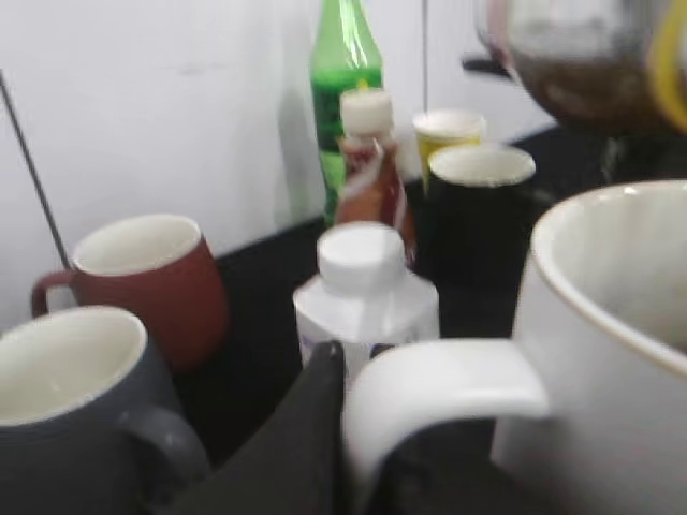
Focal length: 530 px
The depth of the cup handle at x=440, y=397 is 74 mm.
The camera is separated from the point at x=274, y=216 by 506 mm.
Seen from the camera, of the point at x=135, y=142 and the point at x=289, y=132 the further one is the point at x=289, y=132.
In the real scene, the point at x=574, y=141 and the cup handle at x=440, y=397 are separated by 662 mm, point to point.
Of the point at x=32, y=421 and the point at x=107, y=47, the shallower in depth is the point at x=32, y=421.
Measured from the camera, the point at x=574, y=141 is 659 mm away.
